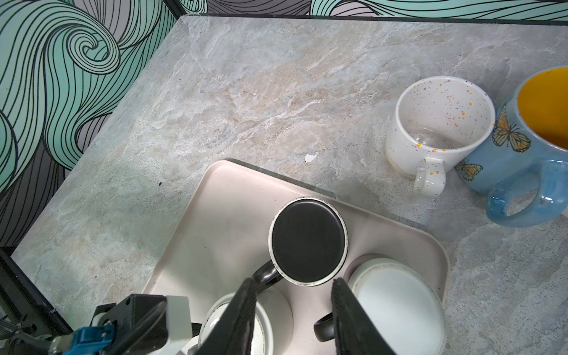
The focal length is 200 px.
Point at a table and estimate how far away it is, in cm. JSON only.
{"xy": [276, 92], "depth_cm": 40.6}
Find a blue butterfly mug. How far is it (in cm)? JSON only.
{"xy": [522, 147], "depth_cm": 17.5}
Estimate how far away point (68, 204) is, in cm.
44.4
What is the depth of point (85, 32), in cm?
48.4
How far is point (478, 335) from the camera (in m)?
0.213
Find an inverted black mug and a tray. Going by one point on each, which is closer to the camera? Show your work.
Inverted black mug: pixel (307, 239), depth ≈ 19.7 cm
Tray: pixel (215, 214), depth ≈ 34.0 cm
Comparison: 19.7 < 34.0
Closer: inverted black mug
